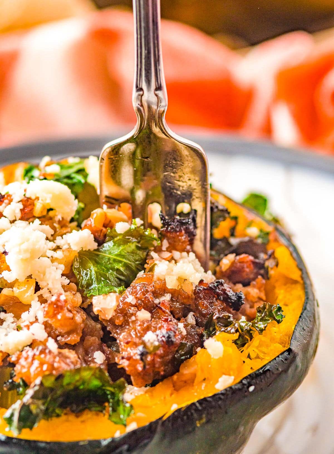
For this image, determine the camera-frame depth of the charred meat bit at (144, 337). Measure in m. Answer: The camera is 0.177 meters from the charred meat bit at (144, 337).
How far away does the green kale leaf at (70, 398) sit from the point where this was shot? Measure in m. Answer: The camera is 0.170 meters from the green kale leaf at (70, 398).
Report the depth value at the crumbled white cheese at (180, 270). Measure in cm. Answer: Looks like 19.4 centimeters.
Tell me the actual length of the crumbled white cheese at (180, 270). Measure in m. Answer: Probably 0.015 meters.
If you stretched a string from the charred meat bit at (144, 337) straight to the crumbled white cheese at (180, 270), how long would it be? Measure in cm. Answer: ~2.4 centimeters
